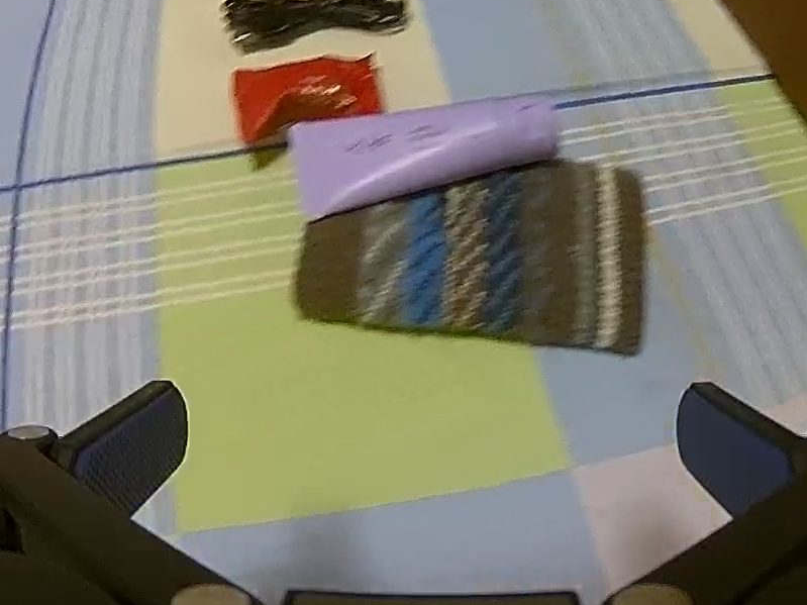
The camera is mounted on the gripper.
- Excluding the object nearer the right edge of the view, which one remains, the striped knit pouch or the red packet at <307, 93>?
= the red packet
- Going from the top of the image toward the bottom, which do you get to later: the striped knit pouch or the lilac tube?
= the striped knit pouch
- If every pixel's x is replaced by the image width minus x, which side of the striped knit pouch does the red packet at <307, 93> land on, left or right?
= right
- Reading the picture downward from its upper edge, which comes last, the red packet at <307, 93> or the striped knit pouch?
= the striped knit pouch
